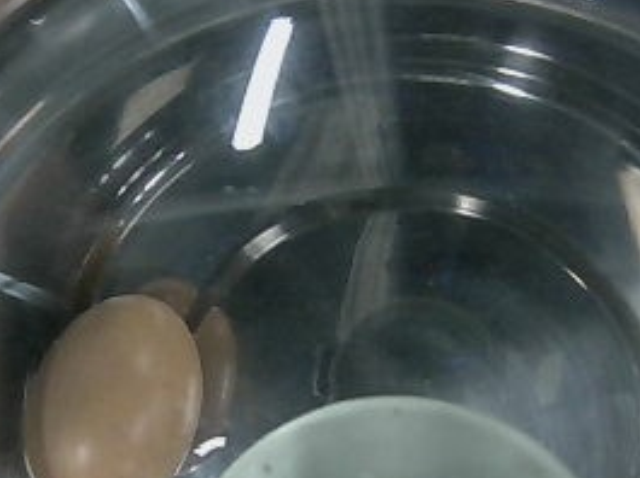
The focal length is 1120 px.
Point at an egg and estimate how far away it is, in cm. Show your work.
Pixel: (112, 404)
Edge pixels: (25, 410), (199, 410)
Size in pixels = 199 - 25 = 174 px
Physical size ≈ 4.2 cm
Depth = focal length × physical size / size in pixels = 1120 × 4.2 / 174 = 27.0 cm
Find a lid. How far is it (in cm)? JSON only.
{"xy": [530, 150], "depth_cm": 26.6}
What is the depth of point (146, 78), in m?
0.228
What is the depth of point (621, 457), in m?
0.287
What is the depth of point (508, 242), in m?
0.285
